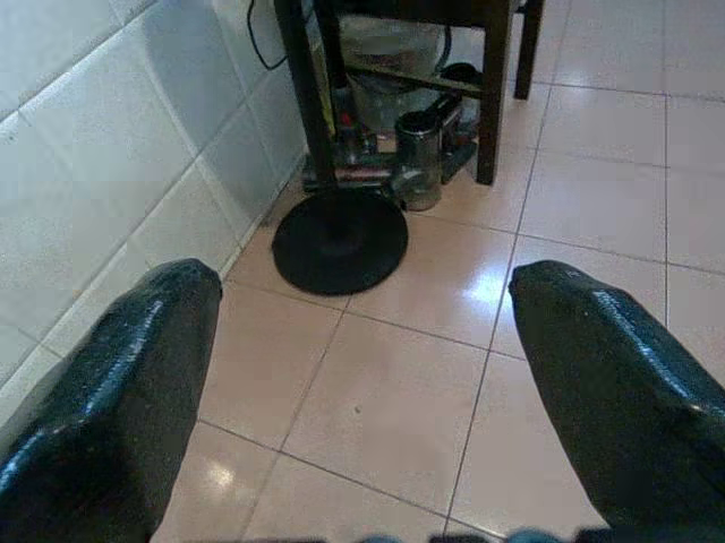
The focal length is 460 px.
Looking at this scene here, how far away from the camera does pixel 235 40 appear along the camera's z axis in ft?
2.662

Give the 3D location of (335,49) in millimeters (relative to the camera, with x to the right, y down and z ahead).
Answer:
(-53, -418, 887)

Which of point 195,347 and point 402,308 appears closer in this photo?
point 195,347

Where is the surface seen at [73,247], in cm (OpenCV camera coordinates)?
(-39.8, -2.6, 62.9)

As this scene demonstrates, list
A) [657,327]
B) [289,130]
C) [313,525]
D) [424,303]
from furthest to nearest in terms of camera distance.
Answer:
[289,130], [424,303], [313,525], [657,327]

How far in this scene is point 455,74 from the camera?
3.334ft

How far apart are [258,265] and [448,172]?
1.494ft

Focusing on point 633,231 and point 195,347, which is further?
point 633,231

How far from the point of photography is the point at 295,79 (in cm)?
70.1

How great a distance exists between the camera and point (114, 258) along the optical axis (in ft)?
2.282

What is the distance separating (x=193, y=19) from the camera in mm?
715

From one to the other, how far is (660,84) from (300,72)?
0.941 meters

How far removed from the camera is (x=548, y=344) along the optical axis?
0.087m

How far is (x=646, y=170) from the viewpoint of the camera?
0.970m

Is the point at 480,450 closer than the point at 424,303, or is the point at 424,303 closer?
the point at 480,450

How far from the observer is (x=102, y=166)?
25.15 inches

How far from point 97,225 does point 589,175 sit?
0.934 metres

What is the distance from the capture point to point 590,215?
924 millimetres

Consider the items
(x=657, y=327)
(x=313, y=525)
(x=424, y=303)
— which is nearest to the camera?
(x=657, y=327)

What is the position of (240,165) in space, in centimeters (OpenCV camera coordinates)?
(-24.2, -19.8, 90.9)

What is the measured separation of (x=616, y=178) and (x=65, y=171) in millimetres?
996

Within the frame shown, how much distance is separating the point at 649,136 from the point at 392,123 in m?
0.574

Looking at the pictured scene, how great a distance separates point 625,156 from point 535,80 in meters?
0.344
